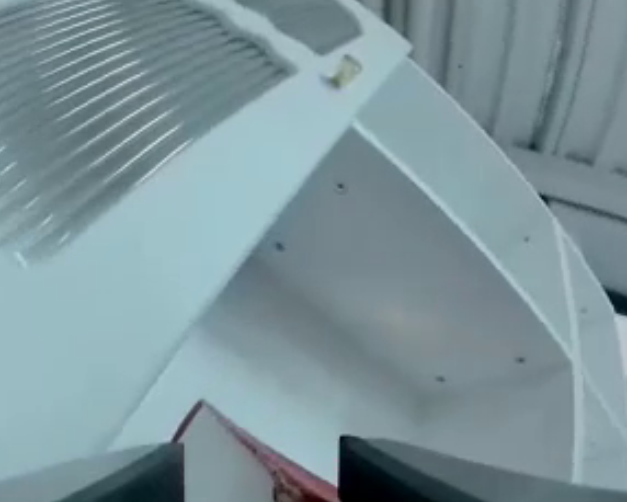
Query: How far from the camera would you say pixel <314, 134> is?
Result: Looks like 23.1 centimetres.
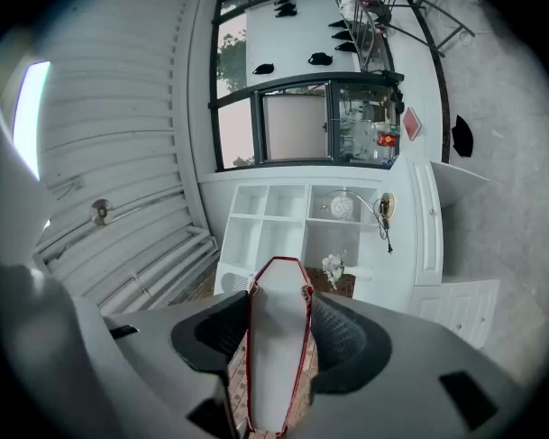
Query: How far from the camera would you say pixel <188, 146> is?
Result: Looks like 165.5 centimetres.
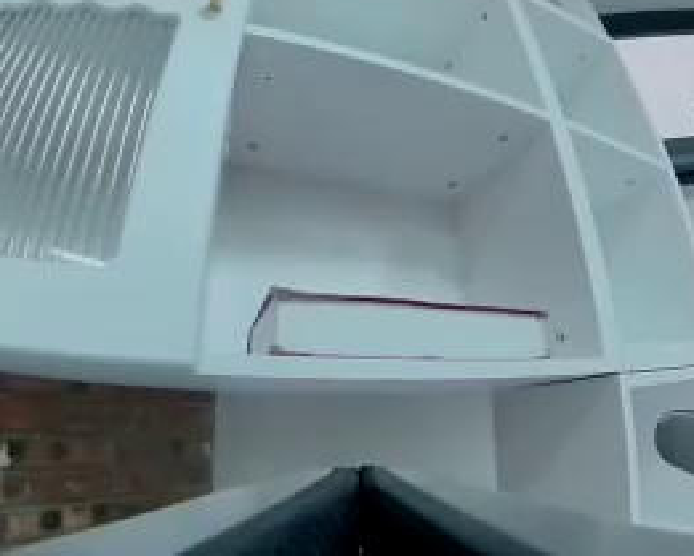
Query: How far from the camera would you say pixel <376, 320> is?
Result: Looks like 33.3 centimetres.
